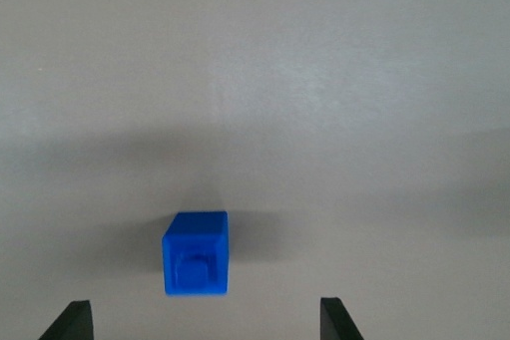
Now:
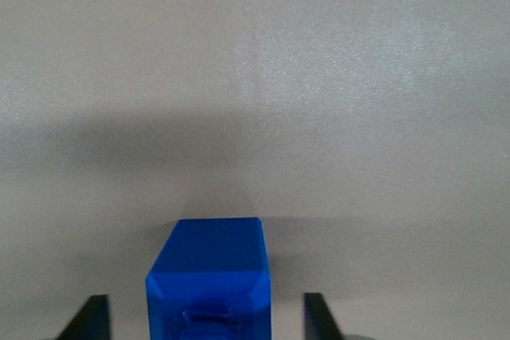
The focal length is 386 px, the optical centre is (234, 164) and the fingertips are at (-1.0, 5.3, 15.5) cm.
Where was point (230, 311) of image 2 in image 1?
[205, 253]
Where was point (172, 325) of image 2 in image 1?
[175, 260]
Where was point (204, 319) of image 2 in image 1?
[191, 258]
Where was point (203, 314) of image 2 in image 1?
[191, 255]
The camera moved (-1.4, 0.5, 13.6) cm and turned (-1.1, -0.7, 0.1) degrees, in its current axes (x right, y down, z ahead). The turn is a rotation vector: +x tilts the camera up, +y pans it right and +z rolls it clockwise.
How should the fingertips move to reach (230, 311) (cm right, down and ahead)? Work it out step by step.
Same point in image 1: (205, 253)
Lens distortion: small
With the camera's turn undone = (205, 253) rotated by (1.1, 0.7, -0.1) degrees = (210, 245)
Disparity in y = 245 − 311 = -66 px
Pixels from centre = 245 − 164 = 81 px
Depth = (focal length × move down − pixels from centre × move ahead) ÷ disparity = (386 × 0.5 − 81 × 13.6) ÷ (-66) = (193 − 1101.6) ÷ (-66) = -908.6 ÷ (-66) = 13.8 cm
Right of the camera = (x − centre x) × depth ÷ focal length = (230 − 234) × 13.8 ÷ 386 = -0.1 cm
Down from the camera = (y − centre y) × depth ÷ focal length = (311 − 164) × 13.8 ÷ 386 = 5.3 cm
From the fingertips = (right, down, depth) − fingertips = (-0.1, 5.3, 13.8) − (-1.0, 5.3, 15.5) = (0.9, 0.0, -1.7) cm
Between the fingers? yes
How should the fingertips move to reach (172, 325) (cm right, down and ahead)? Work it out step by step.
Same point in image 1: (175, 260)
Lens distortion: small
With the camera's turn undone = (175, 260) rotated by (1.1, 0.7, -0.1) degrees = (180, 252)
Disparity in y = 252 − 325 = -73 px
Pixels from centre = 252 − 164 = 88 px
Depth = (focal length × move down − pixels from centre × move ahead) ÷ disparity = (386 × 0.5 − 88 × 13.6) ÷ (-73) = (193 − 1196.8) ÷ (-73) = -1003.8 ÷ (-73) = 13.8 cm
Right of the camera = (x − centre x) × depth ÷ focal length = (172 − 234) × 13.8 ÷ 386 = -2.2 cm
Down from the camera = (y − centre y) × depth ÷ focal length = (325 − 164) × 13.8 ÷ 386 = 5.8 cm
From the fingertips = (right, down, depth) − fingertips = (-2.2, 5.8, 13.8) − (-1.0, 5.3, 15.5) = (-1.2, 0.5, -1.7) cm
Between the fingers? yes
